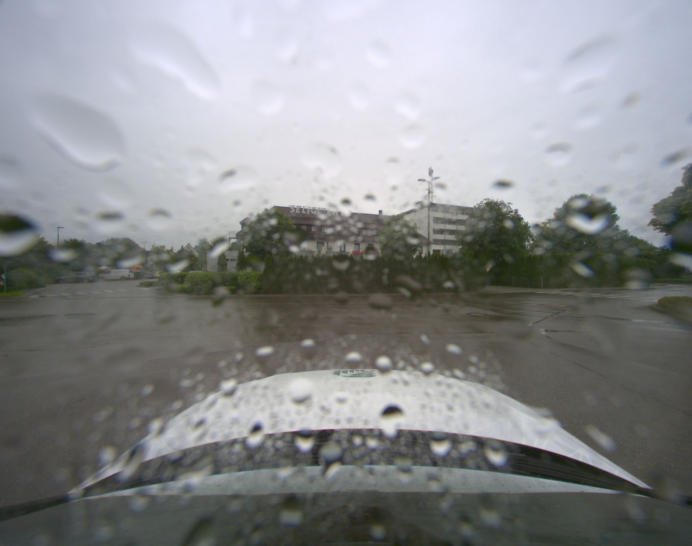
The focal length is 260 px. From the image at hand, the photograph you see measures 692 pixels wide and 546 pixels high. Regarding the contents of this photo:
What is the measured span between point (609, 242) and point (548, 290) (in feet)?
56.7

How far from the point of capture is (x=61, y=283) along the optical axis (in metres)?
35.6

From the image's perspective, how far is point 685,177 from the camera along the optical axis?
9304 millimetres

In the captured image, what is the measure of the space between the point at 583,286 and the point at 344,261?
71.0 feet

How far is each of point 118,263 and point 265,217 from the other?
44.9 m

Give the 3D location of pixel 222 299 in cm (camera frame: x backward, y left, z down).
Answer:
(-1916, 950, 208)

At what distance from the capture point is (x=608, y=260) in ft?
80.4

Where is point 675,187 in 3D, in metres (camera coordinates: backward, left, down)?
(-10.03, -12.56, -3.20)

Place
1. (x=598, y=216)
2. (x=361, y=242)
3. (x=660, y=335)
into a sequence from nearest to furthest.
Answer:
1. (x=660, y=335)
2. (x=598, y=216)
3. (x=361, y=242)

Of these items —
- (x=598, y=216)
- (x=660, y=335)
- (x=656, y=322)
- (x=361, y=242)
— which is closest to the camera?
(x=660, y=335)

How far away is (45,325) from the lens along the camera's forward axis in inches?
332

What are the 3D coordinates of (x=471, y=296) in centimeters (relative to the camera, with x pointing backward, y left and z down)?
(-1677, -780, 157)

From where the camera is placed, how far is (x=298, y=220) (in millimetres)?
42535

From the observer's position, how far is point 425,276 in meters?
19.9

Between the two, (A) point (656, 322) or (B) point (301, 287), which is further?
(B) point (301, 287)

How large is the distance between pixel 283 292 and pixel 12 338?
1349 centimetres

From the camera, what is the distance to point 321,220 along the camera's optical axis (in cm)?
4464

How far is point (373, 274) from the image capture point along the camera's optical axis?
782 inches

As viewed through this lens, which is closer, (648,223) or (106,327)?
(106,327)

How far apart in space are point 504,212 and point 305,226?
27.9m

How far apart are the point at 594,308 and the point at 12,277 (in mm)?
41756

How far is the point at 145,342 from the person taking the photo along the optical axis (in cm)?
582

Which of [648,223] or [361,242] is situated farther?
[361,242]
